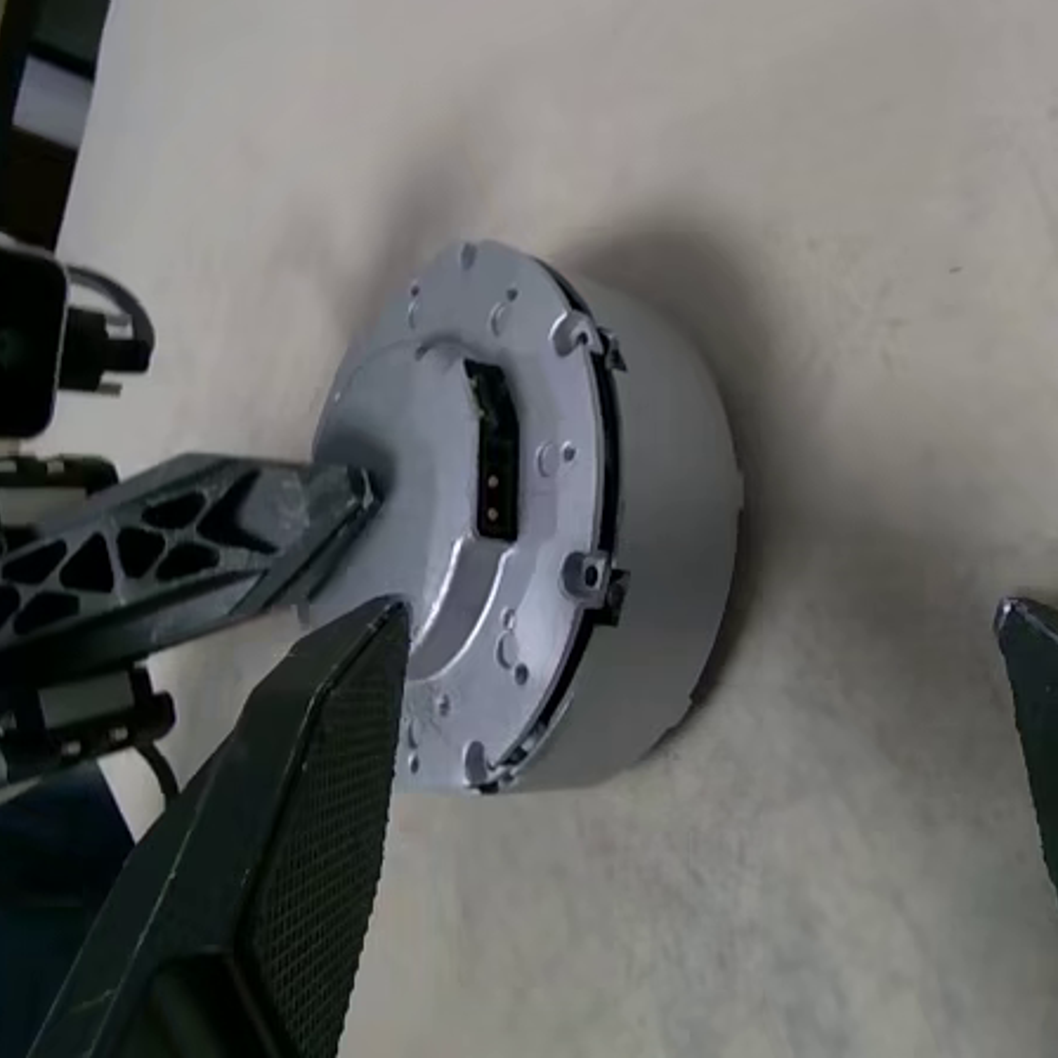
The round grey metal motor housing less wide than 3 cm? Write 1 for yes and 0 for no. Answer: 0
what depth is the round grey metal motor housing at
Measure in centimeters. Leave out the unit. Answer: 12.8
